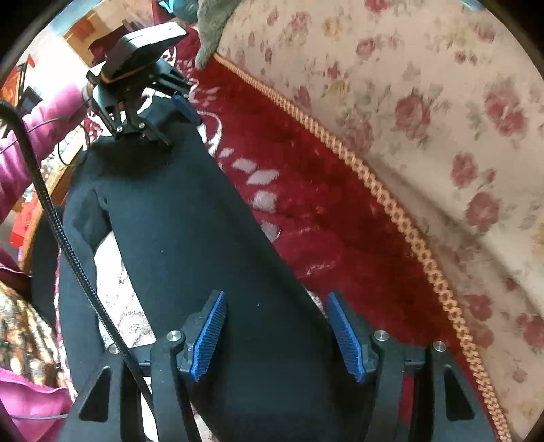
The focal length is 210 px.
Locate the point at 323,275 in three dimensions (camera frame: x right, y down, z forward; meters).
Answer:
(0.034, 0.023, 0.137)

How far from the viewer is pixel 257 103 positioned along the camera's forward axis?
22.1 cm

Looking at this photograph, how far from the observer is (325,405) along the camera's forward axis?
8.9 cm

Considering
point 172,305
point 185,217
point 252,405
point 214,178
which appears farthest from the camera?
point 214,178

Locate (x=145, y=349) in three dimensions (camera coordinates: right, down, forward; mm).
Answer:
(-51, 44, 64)

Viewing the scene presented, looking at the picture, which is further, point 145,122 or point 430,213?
point 145,122

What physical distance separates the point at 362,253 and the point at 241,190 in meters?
0.112

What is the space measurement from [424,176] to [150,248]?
0.629 feet

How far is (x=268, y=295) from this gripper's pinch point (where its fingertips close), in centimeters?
0.9

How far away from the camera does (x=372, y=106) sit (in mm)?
107

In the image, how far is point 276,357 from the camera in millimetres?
105

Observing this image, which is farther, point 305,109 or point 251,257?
point 305,109

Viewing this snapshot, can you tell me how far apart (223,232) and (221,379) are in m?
0.097

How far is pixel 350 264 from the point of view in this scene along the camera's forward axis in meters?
0.136

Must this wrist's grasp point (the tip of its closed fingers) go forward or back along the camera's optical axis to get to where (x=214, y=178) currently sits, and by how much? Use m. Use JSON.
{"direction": "forward", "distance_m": 0.045}

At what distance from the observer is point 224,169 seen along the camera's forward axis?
19.5cm

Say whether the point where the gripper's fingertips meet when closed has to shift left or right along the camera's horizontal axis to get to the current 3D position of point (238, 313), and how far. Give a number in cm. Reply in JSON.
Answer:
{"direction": "left", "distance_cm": 2.2}

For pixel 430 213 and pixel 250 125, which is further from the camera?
pixel 250 125

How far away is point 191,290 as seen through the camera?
4.96 inches

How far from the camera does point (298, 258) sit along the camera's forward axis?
0.474ft

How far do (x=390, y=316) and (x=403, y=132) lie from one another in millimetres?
118

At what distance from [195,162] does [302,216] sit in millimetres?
120

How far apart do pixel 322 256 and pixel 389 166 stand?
77 millimetres

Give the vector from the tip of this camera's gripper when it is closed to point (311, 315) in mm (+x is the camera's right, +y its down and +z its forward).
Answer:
(21, 7, -13)

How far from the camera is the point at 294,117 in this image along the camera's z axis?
0.180m

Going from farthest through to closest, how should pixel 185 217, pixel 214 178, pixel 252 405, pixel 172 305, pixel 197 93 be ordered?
pixel 197 93, pixel 214 178, pixel 185 217, pixel 172 305, pixel 252 405

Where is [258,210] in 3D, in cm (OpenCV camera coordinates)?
(-1.2, -2.4, 16.3)
